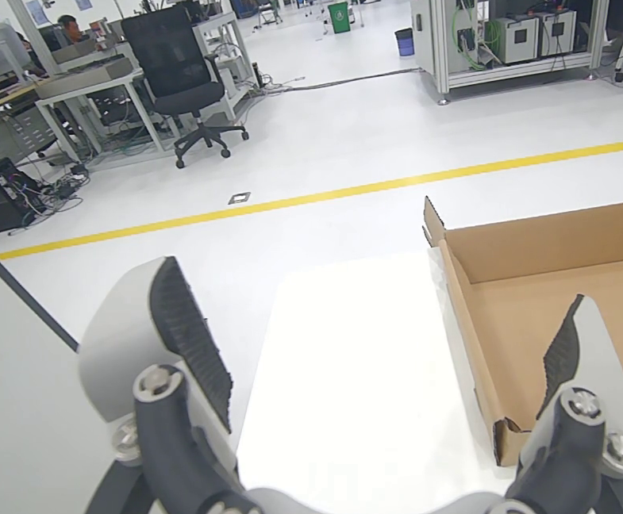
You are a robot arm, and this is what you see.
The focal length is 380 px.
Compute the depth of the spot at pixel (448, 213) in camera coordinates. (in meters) About 1.79 m
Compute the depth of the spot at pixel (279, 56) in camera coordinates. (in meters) About 5.32 m
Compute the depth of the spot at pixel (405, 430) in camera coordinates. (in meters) About 0.30 m
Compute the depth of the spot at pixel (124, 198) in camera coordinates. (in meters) About 2.95 m
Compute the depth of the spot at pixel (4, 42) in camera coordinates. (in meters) About 3.67 m
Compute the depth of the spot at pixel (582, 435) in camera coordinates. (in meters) About 0.06 m
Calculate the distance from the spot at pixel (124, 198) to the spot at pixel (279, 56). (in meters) About 3.42 m
